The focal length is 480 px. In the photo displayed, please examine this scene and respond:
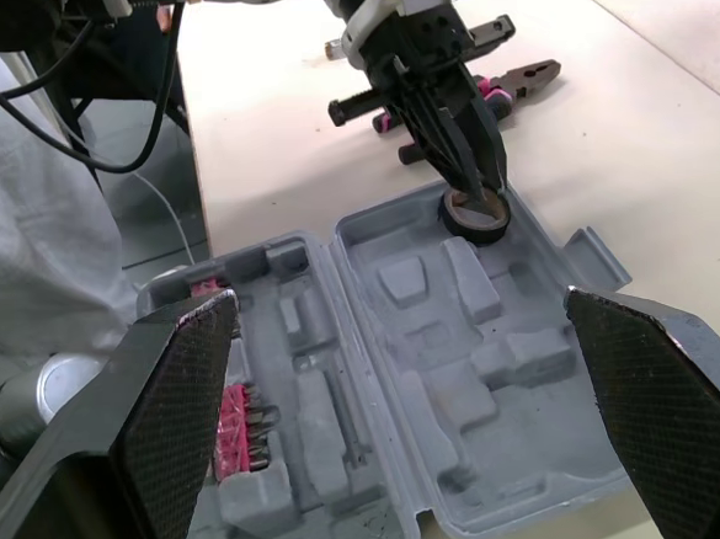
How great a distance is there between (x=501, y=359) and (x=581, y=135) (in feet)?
0.637

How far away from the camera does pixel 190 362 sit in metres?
0.077

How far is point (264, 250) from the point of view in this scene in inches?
12.18

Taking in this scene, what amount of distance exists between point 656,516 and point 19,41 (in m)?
0.310

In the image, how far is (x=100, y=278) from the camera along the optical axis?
0.835 metres

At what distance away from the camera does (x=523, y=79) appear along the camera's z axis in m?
0.371

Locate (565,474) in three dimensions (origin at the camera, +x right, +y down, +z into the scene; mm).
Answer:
(93, 93, 216)

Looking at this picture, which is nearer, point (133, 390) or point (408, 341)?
point (133, 390)

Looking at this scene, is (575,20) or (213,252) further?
(575,20)

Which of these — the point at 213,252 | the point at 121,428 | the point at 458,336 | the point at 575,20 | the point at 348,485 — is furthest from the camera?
the point at 575,20

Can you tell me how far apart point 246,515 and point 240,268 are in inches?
5.79

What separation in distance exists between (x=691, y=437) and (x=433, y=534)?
18.1 centimetres

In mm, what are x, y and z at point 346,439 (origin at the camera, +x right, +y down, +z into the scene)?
(-7, 85, 239)

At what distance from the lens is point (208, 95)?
45.3 cm

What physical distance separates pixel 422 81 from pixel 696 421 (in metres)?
0.230

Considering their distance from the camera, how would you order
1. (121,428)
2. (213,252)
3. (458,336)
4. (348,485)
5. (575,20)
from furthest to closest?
(575,20)
(213,252)
(458,336)
(348,485)
(121,428)

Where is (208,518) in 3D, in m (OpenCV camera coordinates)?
(-0.074, 0.122, 0.233)

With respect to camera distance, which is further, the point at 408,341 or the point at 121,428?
the point at 408,341

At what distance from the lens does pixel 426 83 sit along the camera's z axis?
0.259m

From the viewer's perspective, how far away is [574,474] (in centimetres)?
21.8

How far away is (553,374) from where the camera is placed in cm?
24.7

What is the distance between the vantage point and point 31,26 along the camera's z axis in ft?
0.754

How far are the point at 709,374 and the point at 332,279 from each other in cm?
23.3
